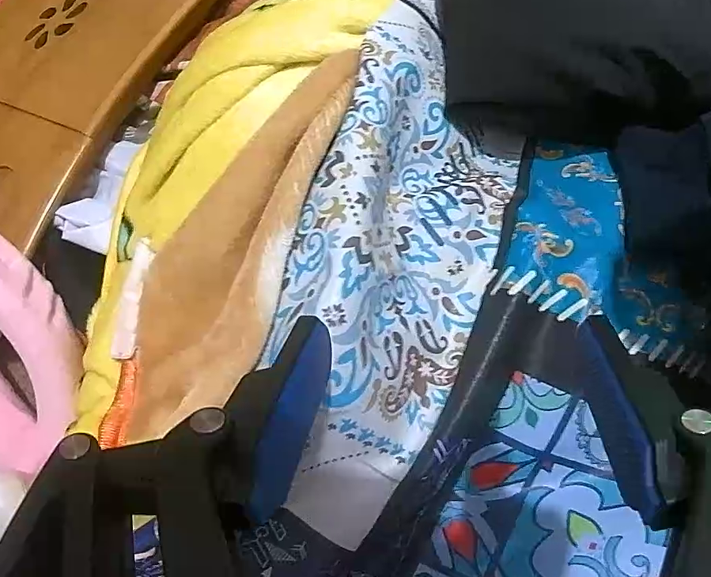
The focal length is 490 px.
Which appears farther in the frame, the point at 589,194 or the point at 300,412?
the point at 589,194

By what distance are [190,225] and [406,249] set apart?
0.313ft

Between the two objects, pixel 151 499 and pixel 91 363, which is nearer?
pixel 151 499

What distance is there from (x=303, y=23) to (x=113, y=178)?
0.229m

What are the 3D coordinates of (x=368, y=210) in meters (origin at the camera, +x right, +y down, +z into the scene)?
(0.005, -0.029, 0.183)

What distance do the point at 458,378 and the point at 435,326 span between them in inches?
0.92

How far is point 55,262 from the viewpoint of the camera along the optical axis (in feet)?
1.076

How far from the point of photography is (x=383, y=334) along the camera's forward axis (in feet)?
0.586

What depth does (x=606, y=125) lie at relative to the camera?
0.733 feet

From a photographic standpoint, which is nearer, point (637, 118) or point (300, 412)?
point (300, 412)

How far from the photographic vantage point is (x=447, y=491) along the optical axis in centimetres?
18.4

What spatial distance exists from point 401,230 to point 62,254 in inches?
11.06

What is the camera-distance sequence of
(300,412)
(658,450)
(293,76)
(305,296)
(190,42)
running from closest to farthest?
1. (658,450)
2. (300,412)
3. (305,296)
4. (293,76)
5. (190,42)

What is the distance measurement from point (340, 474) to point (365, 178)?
11.2 centimetres

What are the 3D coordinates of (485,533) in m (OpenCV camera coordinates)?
(0.047, 0.102, 0.175)

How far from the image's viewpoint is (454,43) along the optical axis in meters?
0.237

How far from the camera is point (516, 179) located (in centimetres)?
23.0

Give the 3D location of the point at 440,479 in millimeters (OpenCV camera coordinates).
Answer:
(30, 77, 182)

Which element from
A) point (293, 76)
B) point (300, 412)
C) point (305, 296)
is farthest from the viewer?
point (293, 76)

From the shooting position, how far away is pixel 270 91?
8.46 inches

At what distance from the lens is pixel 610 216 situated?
21.3 centimetres

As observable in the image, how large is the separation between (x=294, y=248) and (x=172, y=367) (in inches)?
2.73

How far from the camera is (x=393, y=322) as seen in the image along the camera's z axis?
184 mm
